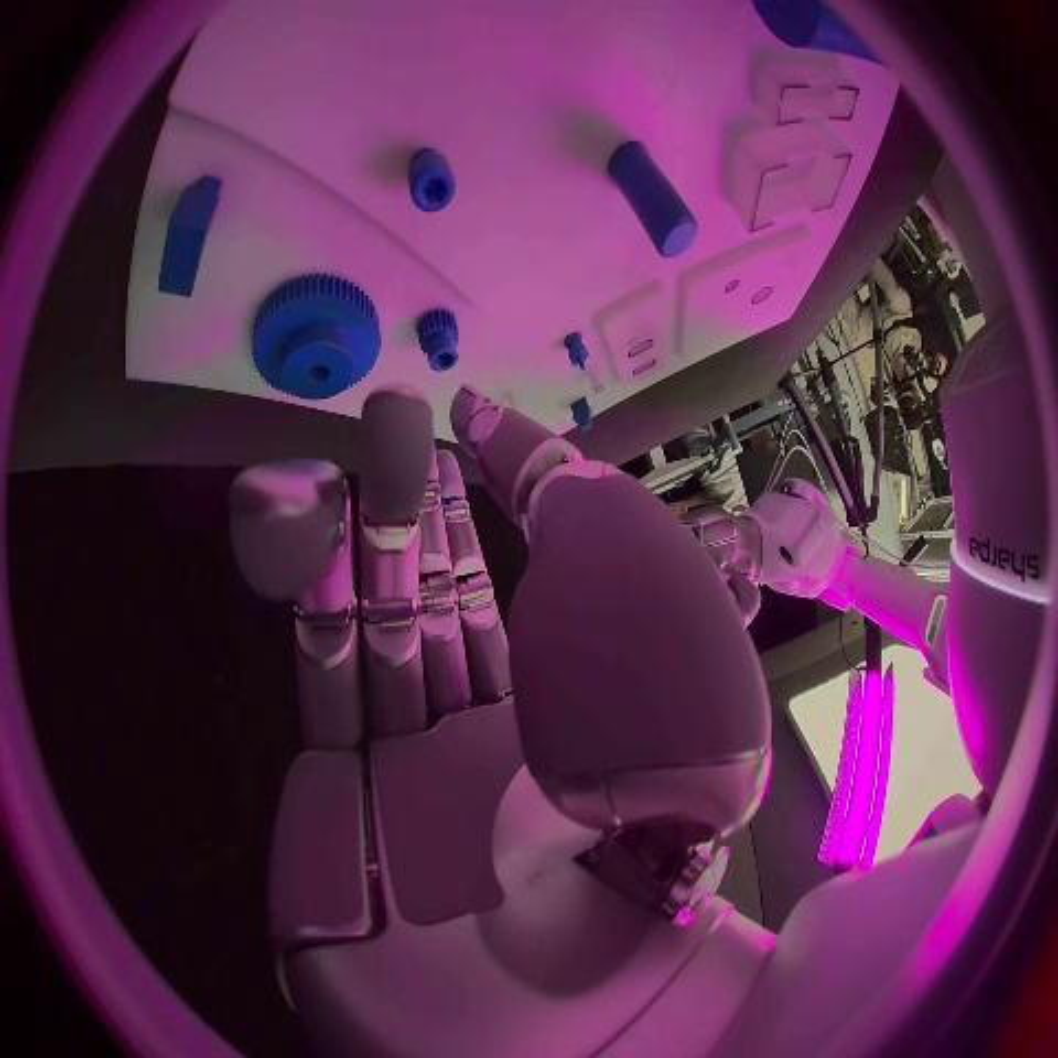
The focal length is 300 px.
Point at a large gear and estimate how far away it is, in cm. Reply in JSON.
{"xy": [316, 336], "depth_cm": 9.4}
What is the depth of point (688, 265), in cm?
14.9
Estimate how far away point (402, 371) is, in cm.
16.5
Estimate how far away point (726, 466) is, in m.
1.35
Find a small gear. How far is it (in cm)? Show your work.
Position in the image: (439, 336)
Edges: (437, 309), (437, 371)
Span in pixels = 371 - 309 = 62 px
Actual span ≈ 2.7 cm
Depth = focal length · actual span / span in pixels = 300 · 2.7 / 62 = 13.1 cm
